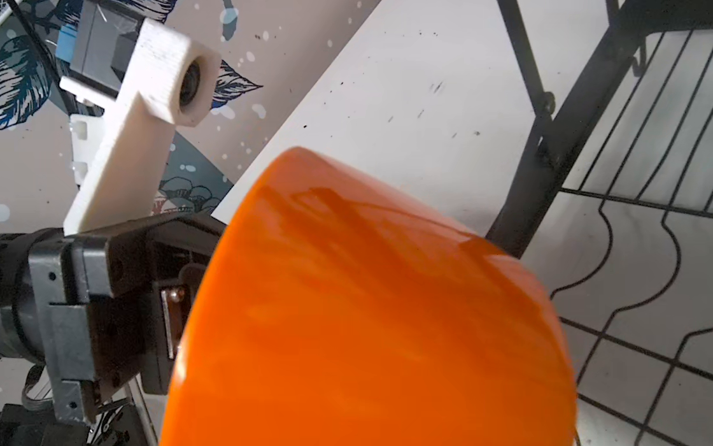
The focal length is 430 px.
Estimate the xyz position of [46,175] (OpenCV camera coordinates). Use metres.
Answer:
(-0.419, -0.059, 0.549)

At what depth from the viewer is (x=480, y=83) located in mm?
484

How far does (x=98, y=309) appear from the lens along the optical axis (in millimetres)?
143

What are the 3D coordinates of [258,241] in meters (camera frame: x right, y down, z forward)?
(-0.019, 0.004, 0.081)

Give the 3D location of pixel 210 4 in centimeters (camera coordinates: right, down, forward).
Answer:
(-21.3, -29.2, 62.8)

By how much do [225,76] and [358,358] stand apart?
0.670m

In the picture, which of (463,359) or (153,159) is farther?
(153,159)

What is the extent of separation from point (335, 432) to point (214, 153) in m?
0.674

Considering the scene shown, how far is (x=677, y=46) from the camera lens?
1.158ft

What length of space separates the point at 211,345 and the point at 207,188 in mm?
673

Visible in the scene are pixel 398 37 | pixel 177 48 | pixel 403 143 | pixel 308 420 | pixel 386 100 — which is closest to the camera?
pixel 308 420

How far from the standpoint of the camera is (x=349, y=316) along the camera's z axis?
8.0 cm

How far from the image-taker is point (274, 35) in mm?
699

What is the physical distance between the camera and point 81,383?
0.141 meters

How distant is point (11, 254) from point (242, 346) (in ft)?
0.543

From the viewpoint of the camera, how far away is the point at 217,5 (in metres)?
0.635

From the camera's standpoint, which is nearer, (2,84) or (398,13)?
(2,84)

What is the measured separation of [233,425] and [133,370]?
0.116 metres

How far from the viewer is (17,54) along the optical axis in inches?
19.64

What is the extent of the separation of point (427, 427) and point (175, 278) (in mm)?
122

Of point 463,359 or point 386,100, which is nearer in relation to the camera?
point 463,359

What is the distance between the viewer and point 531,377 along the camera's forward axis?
87 millimetres

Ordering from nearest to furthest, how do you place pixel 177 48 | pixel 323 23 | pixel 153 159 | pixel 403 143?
pixel 177 48 → pixel 153 159 → pixel 403 143 → pixel 323 23
